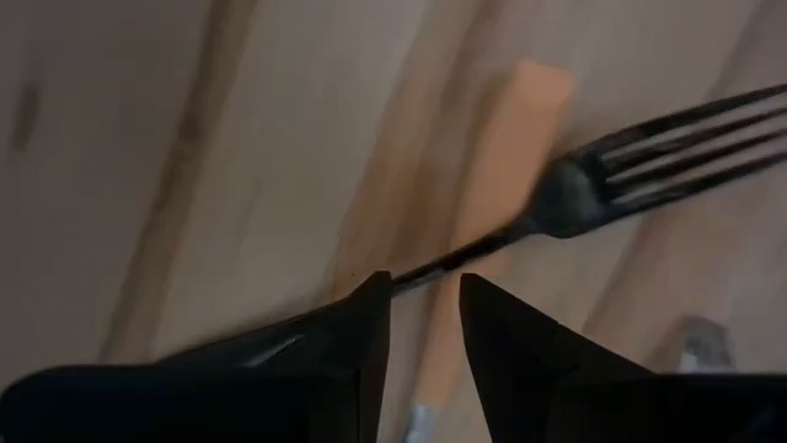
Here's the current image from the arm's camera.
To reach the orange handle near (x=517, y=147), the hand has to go right.
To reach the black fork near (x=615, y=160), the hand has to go right.
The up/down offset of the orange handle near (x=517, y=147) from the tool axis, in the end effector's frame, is 4 cm up.
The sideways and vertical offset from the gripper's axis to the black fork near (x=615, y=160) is 5 cm right and 3 cm up.
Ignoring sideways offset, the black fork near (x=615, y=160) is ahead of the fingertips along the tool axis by 2 cm.
